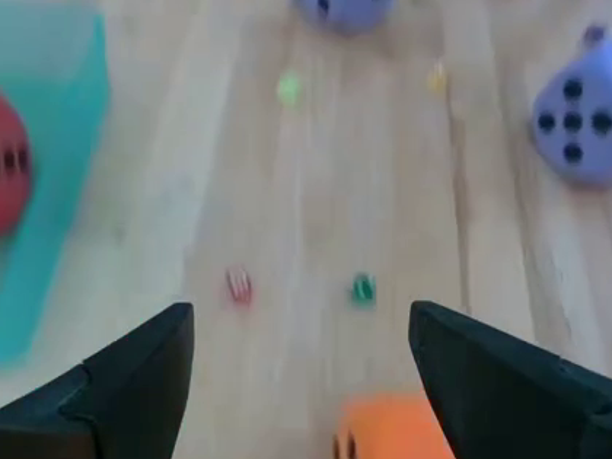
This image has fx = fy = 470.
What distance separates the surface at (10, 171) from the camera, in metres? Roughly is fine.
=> ~0.28 metres.
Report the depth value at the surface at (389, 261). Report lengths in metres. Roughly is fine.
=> ~0.33 metres.
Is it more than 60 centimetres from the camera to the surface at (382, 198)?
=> No.
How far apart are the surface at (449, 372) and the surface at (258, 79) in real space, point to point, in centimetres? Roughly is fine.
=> ~35 centimetres.
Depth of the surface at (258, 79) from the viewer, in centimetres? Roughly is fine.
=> ~40 centimetres.
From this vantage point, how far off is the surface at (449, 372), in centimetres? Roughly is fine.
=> ~9 centimetres.
